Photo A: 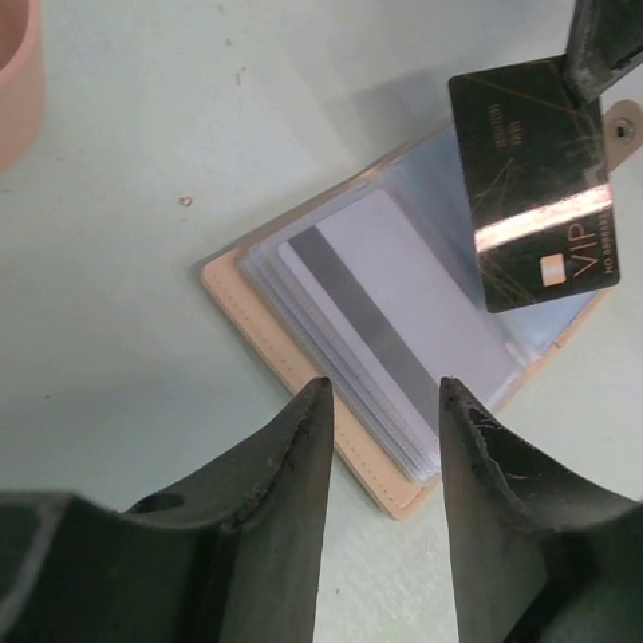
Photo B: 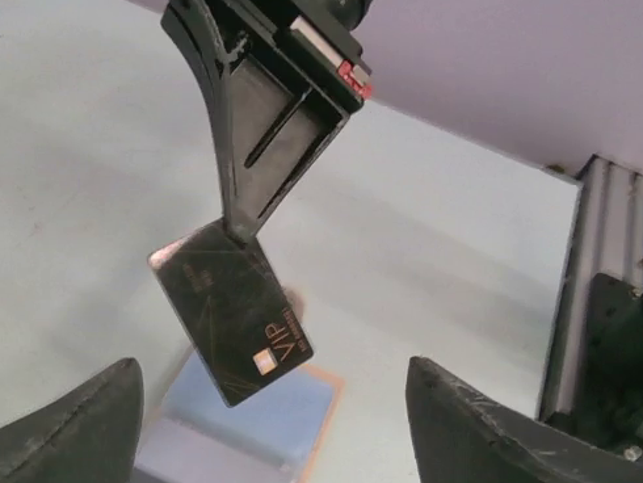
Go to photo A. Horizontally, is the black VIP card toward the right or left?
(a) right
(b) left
(a) right
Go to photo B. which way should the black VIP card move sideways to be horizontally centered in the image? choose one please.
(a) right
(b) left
(a) right
